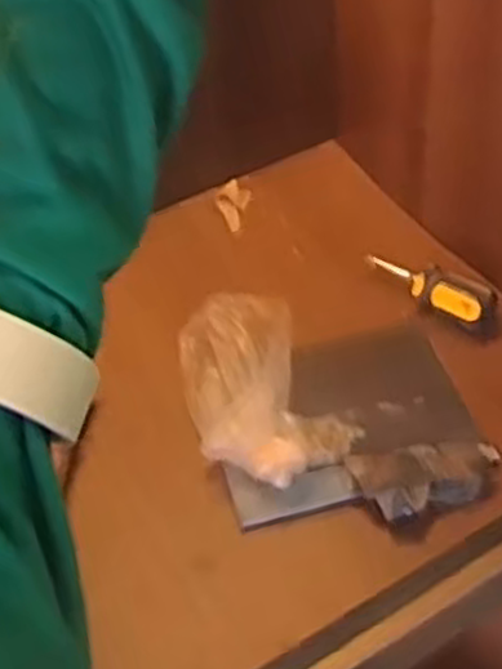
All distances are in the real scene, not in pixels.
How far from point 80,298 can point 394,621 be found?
239 millimetres

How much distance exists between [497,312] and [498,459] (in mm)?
111

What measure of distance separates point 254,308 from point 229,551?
14.6 cm

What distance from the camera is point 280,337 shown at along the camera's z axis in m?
0.540

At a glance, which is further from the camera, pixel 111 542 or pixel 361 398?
pixel 361 398

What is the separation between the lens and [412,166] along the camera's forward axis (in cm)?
62.5

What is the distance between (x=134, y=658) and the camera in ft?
1.435

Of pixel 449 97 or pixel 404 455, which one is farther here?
pixel 449 97

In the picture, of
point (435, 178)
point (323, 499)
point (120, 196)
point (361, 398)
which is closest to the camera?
point (120, 196)

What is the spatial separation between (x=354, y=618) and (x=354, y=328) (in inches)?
7.68

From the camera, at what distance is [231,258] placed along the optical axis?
634 millimetres

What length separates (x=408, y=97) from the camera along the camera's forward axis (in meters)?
0.597

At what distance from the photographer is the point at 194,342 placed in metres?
0.559

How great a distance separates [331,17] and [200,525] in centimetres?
35.7

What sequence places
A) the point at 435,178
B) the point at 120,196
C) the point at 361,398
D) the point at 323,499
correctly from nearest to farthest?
the point at 120,196
the point at 323,499
the point at 361,398
the point at 435,178

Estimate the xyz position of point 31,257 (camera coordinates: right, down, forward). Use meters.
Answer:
(-0.066, -0.024, 0.288)

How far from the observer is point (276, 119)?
2.232 feet

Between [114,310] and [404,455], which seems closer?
[404,455]

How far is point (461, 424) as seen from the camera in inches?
20.67

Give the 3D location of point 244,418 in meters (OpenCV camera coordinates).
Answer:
(-0.003, 0.044, 0.505)

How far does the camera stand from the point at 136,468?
1.721ft

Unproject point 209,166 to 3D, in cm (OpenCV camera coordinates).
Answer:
(-3.0, -12.1, 68.3)

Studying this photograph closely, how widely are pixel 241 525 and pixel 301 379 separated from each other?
0.348 ft
